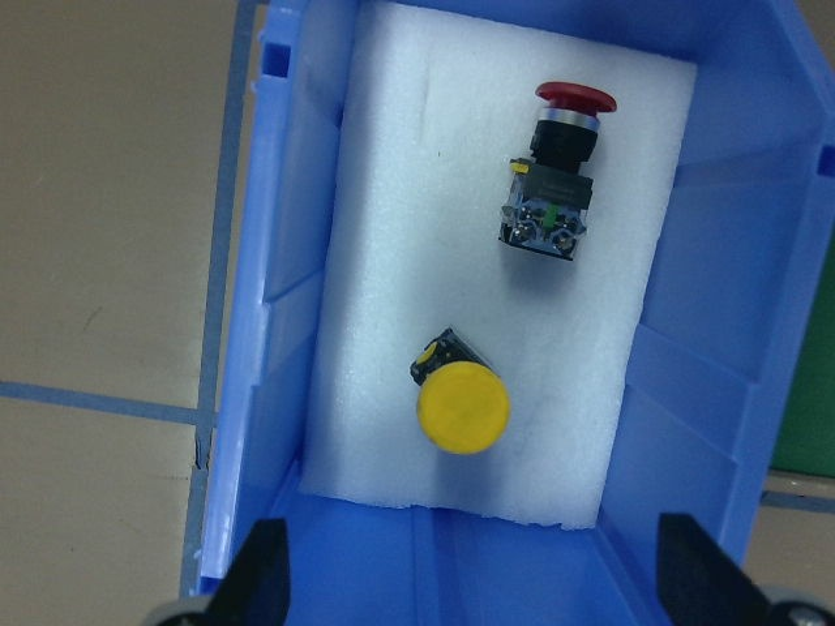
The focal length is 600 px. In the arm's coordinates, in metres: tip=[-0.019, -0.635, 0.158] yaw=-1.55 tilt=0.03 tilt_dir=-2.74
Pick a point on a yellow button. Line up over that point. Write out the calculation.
Yellow button: pixel (462, 410)
Going straight down, the gripper lands at: (450, 426)
Offset right in the picture ≈ 0.005 m
Offset up in the picture ≈ 0.007 m
Picture right, in the arm's axes = (cos(yaw), sin(yaw)) = (cos(-1.55), sin(-1.55)) = (0.021, -1.000)
Picture up, in the arm's axes = (-sin(yaw), cos(yaw)) = (1.000, 0.021)
Move = offset right × picture right + offset up × picture up = 0.005 × (0.021, -1.000) + 0.007 × (1.000, 0.021) = (0.007, -0.005) m
Target = tip + move = (-0.019, -0.635) + (0.007, -0.005) = (-0.012, -0.640) m
Distance to move = √(0.007² + (-0.005)²) = 0.009 m
Lined up to begin with (within 0.02 m)? 0.009 < 0.02, so yes
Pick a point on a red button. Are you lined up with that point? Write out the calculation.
Red button: pixel (559, 170)
Going straight down, the gripper lands at: (450, 426)
Offset right in the picture ≈ 0.054 m
Offset up in the picture ≈ 0.105 m
Picture right, in the arm's axes = (cos(yaw), sin(yaw)) = (cos(-1.55), sin(-1.55)) = (0.021, -1.000)
Picture up, in the arm's axes = (-sin(yaw), cos(yaw)) = (1.000, 0.021)
Move = offset right × picture right + offset up × picture up = 0.054 × (0.021, -1.000) + 0.105 × (1.000, 0.021) = (0.106, -0.052) m
Target = tip + move = (-0.019, -0.635) + (0.106, -0.052) = (0.087, -0.687) m
Distance to move = √(0.106² + (-0.052)²) = 0.118 m
Lined up (within 0.02 m)? 0.118 ≥ 0.02, so no
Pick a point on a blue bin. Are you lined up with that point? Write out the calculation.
Blue bin: pixel (261, 326)
Going straight down, the gripper lands at: (450, 426)
Offset right in the picture ≈ -0.067 m
Offset up in the picture ≈ 0.046 m
Picture right, in the arm's axes = (cos(yaw), sin(yaw)) = (cos(-1.55), sin(-1.55)) = (0.021, -1.000)
Picture up, in the arm's axes = (-sin(yaw), cos(yaw)) = (1.000, 0.021)
Move = offset right × picture right + offset up × picture up = -0.067 × (0.021, -1.000) + 0.046 × (1.000, 0.021) = (0.045, 0.068) m
Target = tip + move = (-0.019, -0.635) + (0.045, 0.068) = (0.026, -0.567) m
Distance to move = √(0.045² + 0.068²) = 0.082 m
Lined up (within 0.02 m)? 0.082 ≥ 0.02, so no
